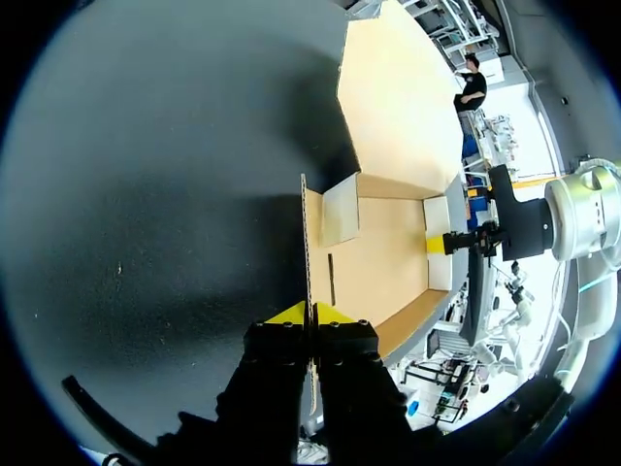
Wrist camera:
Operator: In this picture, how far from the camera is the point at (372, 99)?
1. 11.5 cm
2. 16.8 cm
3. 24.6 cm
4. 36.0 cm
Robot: 1
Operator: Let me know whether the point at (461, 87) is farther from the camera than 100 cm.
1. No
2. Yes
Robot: 2
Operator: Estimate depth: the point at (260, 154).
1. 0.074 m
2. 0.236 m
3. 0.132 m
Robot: 3
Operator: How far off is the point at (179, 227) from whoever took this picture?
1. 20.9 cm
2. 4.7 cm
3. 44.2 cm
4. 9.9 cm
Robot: 4
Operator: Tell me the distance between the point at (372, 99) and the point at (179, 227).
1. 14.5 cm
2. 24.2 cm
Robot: 1
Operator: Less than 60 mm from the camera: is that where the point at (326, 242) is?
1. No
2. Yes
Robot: 1
